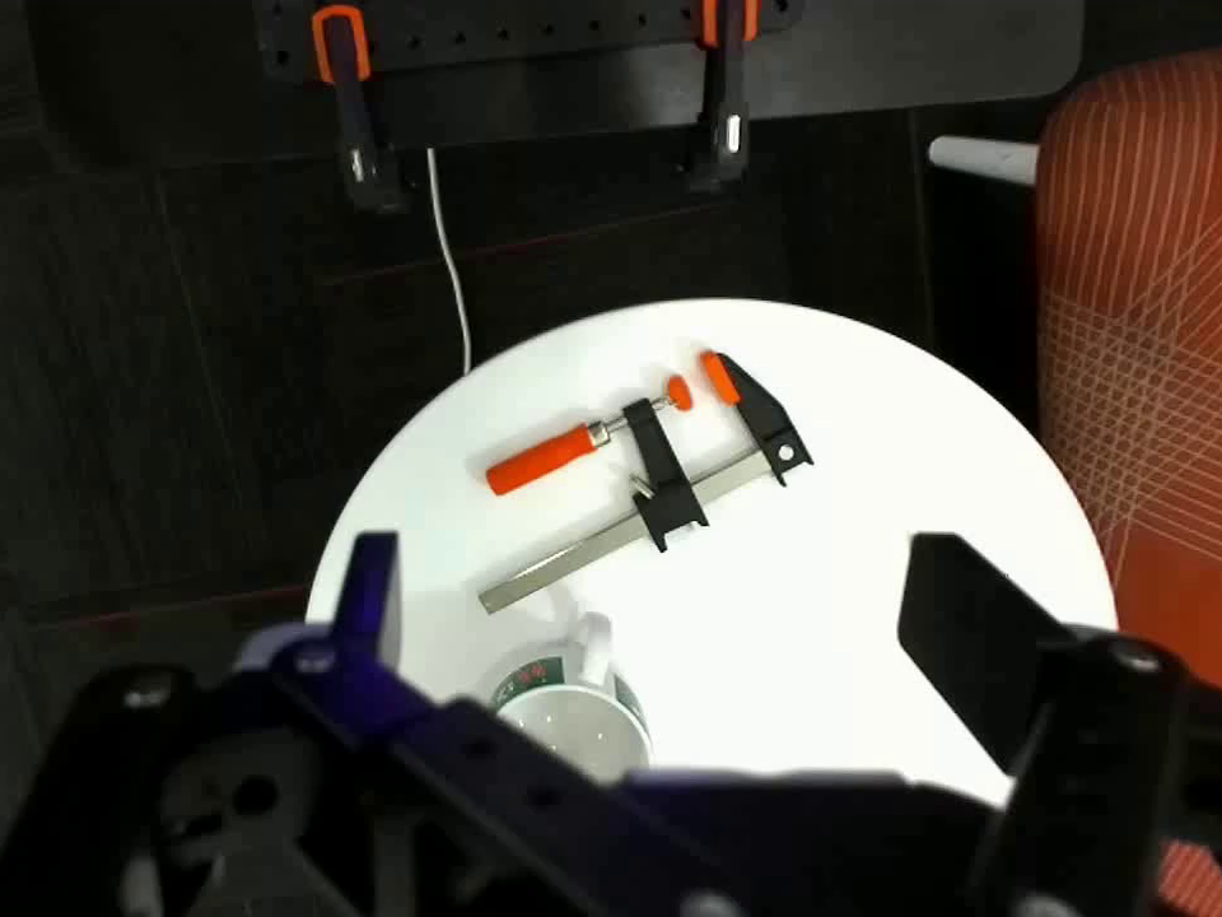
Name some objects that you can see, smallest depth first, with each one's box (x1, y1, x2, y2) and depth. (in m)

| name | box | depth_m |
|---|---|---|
| orange and black clamp | [690, 0, 760, 191] | 0.494 |
| orange and black clamp | [311, 4, 407, 213] | 0.499 |
| black perforated metal plate | [24, 0, 1085, 171] | 0.542 |
| white mug | [489, 614, 650, 782] | 0.616 |
| orange and black clamp | [699, 350, 813, 485] | 0.624 |
| orange and black clamp | [486, 374, 692, 495] | 0.649 |

